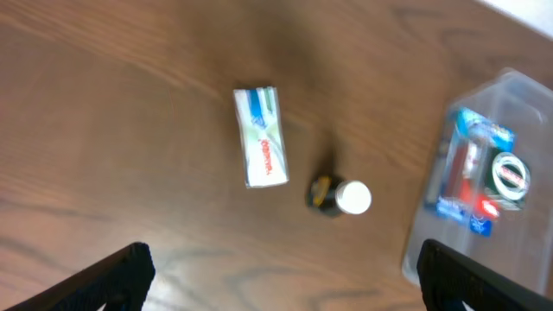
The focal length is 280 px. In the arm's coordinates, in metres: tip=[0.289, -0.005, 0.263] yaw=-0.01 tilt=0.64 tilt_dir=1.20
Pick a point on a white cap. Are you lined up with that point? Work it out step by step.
White cap: pixel (354, 197)
Where the gripper would land if lowered vertically: (223, 210)
Offset right in the image ≈ 0.124 m
Offset up in the image ≈ 0.018 m
Image right, in the arm's axes = (cos(yaw), sin(yaw)) = (cos(-0.01), sin(-0.01)) = (1.000, -0.010)
Image up, in the arm's axes = (-sin(yaw), cos(yaw)) = (0.010, 1.000)
Move = offset right × image right + offset up × image up = 0.124 × (1.000, -0.010) + 0.018 × (0.010, 1.000) = (0.124, 0.017) m
Goal = tip + move = (0.289, -0.005) + (0.124, 0.017) = (0.413, 0.012) m
Distance to move = √(0.124² + 0.017²) = 0.125 m
Lined up (within 0.02 m)? 0.125 ≥ 0.02, so no
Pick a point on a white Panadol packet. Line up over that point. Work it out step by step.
White Panadol packet: pixel (257, 113)
Where the gripper would land if lowered vertically: (223, 210)
Offset right in the image ≈ 0.036 m
Offset up in the image ≈ 0.121 m
Image right, in the arm's axes = (cos(yaw), sin(yaw)) = (cos(-0.01), sin(-0.01)) = (1.000, -0.010)
Image up, in the arm's axes = (-sin(yaw), cos(yaw)) = (0.010, 1.000)
Move = offset right × image right + offset up × image up = 0.036 × (1.000, -0.010) + 0.121 × (0.010, 1.000) = (0.037, 0.121) m
Goal = tip + move = (0.289, -0.005) + (0.037, 0.121) = (0.326, 0.116) m
Distance to move = √(0.037² + 0.121²) = 0.127 m
Lined up before the move (within 0.02 m)? 0.127 ≥ 0.02, so no
